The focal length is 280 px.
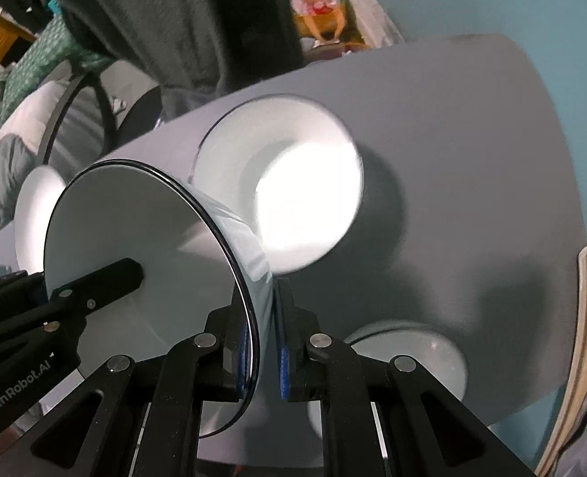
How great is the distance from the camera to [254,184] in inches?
8.68

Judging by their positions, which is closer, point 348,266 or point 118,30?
point 348,266

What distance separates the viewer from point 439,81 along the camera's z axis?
0.632 ft

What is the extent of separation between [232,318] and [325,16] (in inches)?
30.85

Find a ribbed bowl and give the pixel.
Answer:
[436,361]

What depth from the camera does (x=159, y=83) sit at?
415mm

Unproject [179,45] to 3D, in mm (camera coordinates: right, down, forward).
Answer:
(-156, -274, 298)

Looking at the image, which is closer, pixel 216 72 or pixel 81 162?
pixel 216 72

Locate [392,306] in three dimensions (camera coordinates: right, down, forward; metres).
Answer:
(0.081, 0.056, 0.211)

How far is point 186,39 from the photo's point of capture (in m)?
0.284

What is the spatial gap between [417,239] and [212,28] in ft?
1.091

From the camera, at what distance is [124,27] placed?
10.35 inches

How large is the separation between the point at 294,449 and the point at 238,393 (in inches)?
9.56

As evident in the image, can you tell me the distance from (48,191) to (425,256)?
437mm

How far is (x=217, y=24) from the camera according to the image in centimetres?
25.8

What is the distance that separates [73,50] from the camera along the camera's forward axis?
76.2 cm

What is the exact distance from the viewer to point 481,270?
0.636 feet

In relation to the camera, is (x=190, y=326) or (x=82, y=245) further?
(x=190, y=326)
